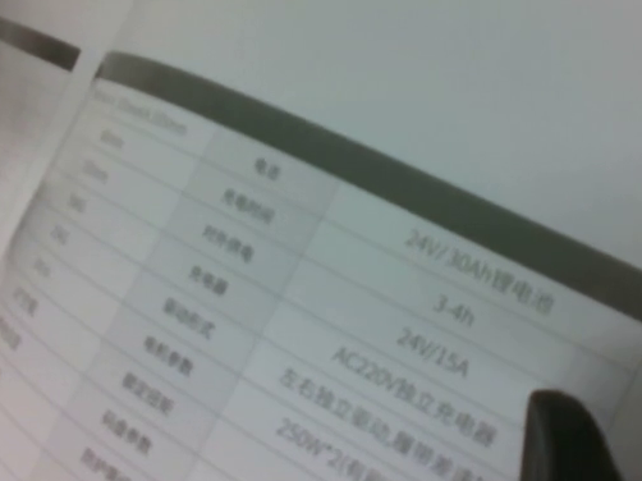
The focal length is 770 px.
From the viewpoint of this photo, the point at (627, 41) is 5 inches away.
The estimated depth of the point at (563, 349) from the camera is 5 inches.
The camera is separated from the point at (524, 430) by 5 inches.
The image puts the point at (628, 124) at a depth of 5 inches.
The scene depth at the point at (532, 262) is 5 inches.
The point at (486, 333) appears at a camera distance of 5 inches.
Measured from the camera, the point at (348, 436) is 5 inches away.
